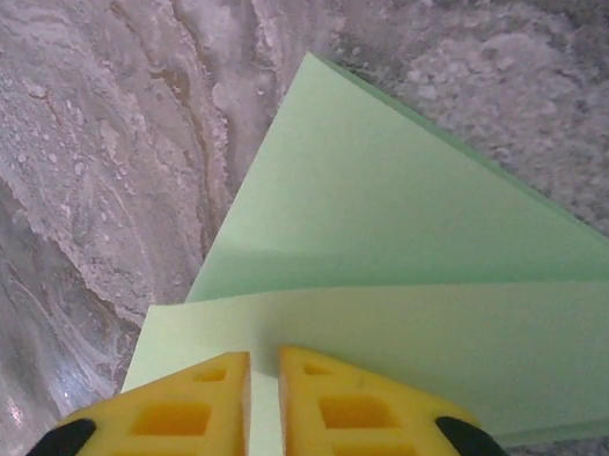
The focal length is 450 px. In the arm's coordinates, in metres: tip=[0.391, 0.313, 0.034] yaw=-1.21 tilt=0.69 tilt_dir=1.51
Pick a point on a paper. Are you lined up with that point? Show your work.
Paper: pixel (358, 196)
Where the gripper would land, going straight down: (293, 350)
Error right in the picture ≈ 0.015 m
Error up in the picture ≈ 0.037 m
Picture right, in the arm's axes = (cos(yaw), sin(yaw)) = (cos(-1.21), sin(-1.21)) = (0.353, -0.936)
Picture up, in the arm's axes = (-sin(yaw), cos(yaw)) = (0.936, 0.353)
Move = error right * picture right + error up * picture up = 0.015 * (0.353, -0.936) + 0.037 * (0.936, 0.353) = (0.040, -0.001) m
Target = tip + move = (0.391, 0.313) + (0.040, -0.001) = (0.431, 0.312) m
Length of the move = sqrt(0.040^2 + (-0.001)^2) = 0.040 m
Lined up (within 0.02 m)? 0.040 >= 0.02, so no
